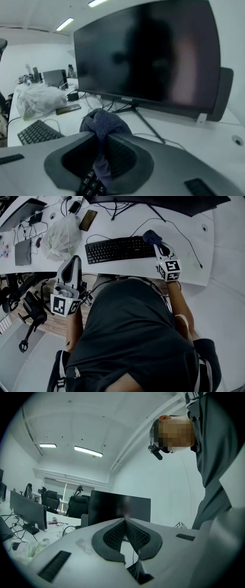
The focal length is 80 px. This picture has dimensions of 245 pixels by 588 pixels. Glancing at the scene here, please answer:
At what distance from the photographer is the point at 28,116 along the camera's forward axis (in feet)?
0.940

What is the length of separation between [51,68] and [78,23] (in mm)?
2595

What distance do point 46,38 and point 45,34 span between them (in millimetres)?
203

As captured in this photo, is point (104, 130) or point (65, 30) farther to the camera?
point (65, 30)

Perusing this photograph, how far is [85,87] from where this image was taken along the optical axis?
1.394 ft

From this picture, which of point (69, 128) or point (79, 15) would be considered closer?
point (69, 128)

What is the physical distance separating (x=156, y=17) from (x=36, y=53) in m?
4.752

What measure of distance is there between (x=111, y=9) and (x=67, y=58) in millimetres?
3335

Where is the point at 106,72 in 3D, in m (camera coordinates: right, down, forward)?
(-0.066, -0.105, 0.340)

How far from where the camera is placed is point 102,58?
0.323m

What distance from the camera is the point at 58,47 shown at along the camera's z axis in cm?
309.8

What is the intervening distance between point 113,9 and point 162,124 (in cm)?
367.2

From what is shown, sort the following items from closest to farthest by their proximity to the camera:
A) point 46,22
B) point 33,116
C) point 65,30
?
1. point 33,116
2. point 46,22
3. point 65,30

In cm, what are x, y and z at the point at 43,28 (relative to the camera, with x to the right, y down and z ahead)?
(-360.3, -330.0, 207.1)

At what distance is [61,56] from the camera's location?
336.7 centimetres

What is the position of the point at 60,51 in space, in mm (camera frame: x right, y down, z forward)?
(-3162, -2428, 3251)

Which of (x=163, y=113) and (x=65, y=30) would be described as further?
(x=65, y=30)

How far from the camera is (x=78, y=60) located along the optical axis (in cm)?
38.8

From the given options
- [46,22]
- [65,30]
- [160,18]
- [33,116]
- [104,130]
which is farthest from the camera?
[65,30]

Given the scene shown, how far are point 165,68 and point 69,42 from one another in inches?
213.41

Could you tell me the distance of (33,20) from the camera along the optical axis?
136.1 cm

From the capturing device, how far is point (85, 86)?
1.382ft

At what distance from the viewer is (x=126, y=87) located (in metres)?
0.325
